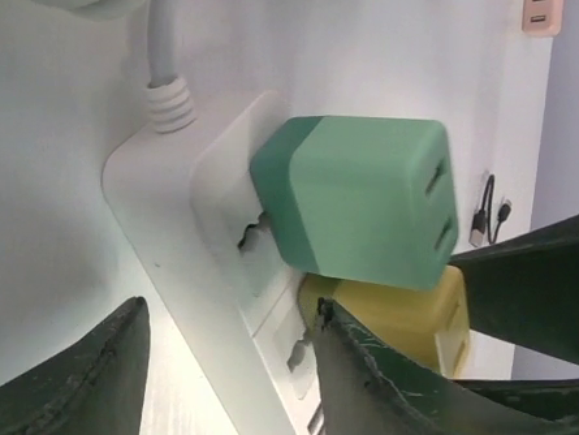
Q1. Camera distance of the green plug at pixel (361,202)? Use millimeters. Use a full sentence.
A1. Measured from the camera, the green plug at pixel (361,202) is 136 millimeters away.

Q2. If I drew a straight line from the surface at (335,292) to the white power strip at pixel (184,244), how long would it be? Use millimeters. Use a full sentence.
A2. Taking depth into account, the surface at (335,292) and the white power strip at pixel (184,244) are 51 millimeters apart.

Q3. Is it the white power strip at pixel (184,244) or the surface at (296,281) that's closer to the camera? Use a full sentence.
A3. From the camera's viewpoint, the closer of the white power strip at pixel (184,244) and the surface at (296,281) is the white power strip at pixel (184,244).

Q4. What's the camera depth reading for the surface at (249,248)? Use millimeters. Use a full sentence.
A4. In camera coordinates, the surface at (249,248) has a depth of 155 millimeters.

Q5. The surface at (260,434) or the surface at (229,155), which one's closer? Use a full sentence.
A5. When the surface at (229,155) and the surface at (260,434) are compared by distance to the camera, the closer is the surface at (229,155).

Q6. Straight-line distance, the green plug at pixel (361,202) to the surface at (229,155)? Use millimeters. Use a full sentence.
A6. The vector from the green plug at pixel (361,202) to the surface at (229,155) has a length of 35 millimeters.

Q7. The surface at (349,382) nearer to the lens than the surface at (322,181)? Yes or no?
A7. yes

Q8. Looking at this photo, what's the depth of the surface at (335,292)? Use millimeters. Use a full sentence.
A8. The distance from the camera to the surface at (335,292) is 169 millimeters.

